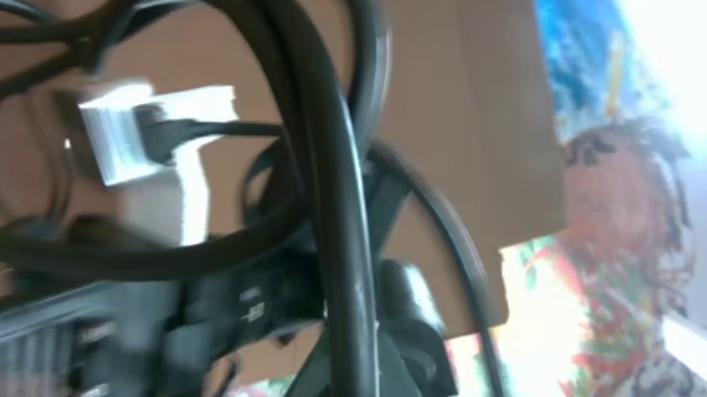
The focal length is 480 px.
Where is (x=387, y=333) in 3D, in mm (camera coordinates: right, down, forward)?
(18, 70, 252)

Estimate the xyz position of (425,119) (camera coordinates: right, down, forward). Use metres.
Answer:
(0.123, -0.134, 0.810)

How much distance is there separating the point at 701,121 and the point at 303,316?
229.6cm

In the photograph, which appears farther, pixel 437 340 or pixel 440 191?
pixel 440 191

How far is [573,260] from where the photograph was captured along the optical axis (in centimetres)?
212.5

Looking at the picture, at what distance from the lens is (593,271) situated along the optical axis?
83.55 inches

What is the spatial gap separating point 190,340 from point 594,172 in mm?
2182

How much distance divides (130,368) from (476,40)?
0.742 metres

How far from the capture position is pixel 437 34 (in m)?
0.775

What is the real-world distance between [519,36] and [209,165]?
22.50 inches

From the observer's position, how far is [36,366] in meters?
0.146

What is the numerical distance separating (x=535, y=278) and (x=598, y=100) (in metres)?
0.824

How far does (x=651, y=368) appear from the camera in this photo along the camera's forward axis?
85.24 inches

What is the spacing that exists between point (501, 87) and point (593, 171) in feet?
4.890

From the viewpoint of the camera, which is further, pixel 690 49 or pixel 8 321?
pixel 690 49

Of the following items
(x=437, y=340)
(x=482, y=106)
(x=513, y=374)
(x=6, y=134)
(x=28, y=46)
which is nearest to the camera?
(x=437, y=340)

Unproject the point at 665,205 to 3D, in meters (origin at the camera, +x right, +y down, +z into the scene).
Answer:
(1.353, 0.029, 2.035)

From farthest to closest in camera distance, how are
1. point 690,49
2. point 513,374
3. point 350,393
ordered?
point 513,374 → point 690,49 → point 350,393

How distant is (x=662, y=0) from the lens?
1900 millimetres

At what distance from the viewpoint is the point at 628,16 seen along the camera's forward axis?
192.5 centimetres

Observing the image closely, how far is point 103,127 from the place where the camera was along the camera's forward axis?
0.176 m

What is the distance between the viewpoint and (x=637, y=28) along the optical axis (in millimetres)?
1930

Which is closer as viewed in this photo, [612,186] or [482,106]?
[482,106]
